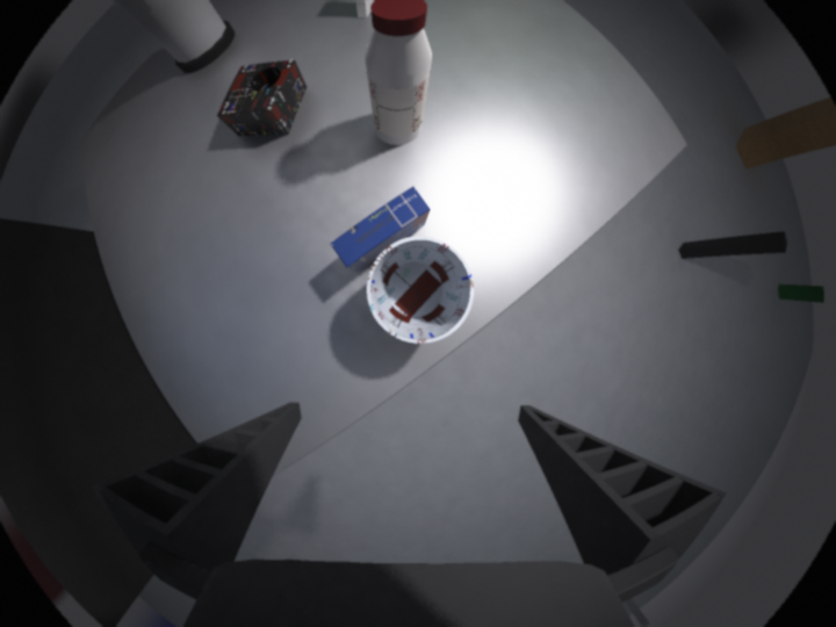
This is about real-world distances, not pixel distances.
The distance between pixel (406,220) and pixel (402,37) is 11.8cm.
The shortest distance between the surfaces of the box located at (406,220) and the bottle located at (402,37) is 6.1cm.
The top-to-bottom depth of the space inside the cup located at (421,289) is 6.8cm.
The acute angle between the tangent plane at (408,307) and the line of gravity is 89 deg.
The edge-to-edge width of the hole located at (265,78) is 3.0cm.
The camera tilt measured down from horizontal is 84 deg.
